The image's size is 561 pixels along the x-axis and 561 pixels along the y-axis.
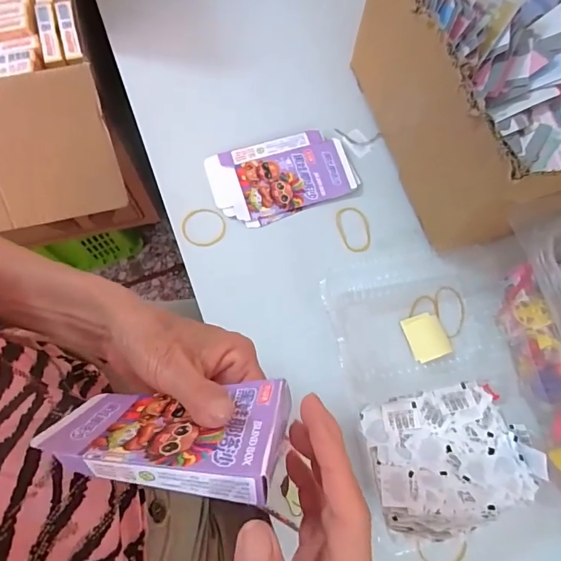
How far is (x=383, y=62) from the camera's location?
451mm

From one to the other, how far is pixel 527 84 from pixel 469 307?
217 millimetres

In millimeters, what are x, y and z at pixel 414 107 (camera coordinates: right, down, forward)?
(132, -170, 423)

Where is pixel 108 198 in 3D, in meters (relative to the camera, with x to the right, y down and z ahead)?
(-0.230, -0.111, 0.579)

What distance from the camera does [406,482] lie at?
1.189 ft

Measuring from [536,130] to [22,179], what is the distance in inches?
22.94

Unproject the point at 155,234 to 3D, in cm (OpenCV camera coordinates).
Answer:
(-33.3, -12.2, 115.4)

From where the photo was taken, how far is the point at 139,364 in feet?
0.846

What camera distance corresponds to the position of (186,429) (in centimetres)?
22.6

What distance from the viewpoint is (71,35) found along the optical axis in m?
0.552

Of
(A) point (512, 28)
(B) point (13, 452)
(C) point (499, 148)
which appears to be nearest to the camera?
(B) point (13, 452)

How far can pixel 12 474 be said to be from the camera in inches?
9.15

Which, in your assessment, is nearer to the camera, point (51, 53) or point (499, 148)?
point (499, 148)

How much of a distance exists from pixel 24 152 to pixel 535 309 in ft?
1.958

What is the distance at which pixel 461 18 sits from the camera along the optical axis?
0.382 m

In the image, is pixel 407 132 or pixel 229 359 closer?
pixel 229 359

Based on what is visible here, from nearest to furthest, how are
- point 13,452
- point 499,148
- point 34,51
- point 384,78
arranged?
1. point 13,452
2. point 499,148
3. point 384,78
4. point 34,51

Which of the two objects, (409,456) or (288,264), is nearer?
(409,456)

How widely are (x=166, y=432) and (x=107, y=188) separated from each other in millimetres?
438

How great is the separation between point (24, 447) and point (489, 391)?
0.380m

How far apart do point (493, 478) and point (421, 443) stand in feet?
0.200

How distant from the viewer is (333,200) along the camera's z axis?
46.3 centimetres

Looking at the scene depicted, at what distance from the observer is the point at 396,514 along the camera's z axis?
1.153 ft
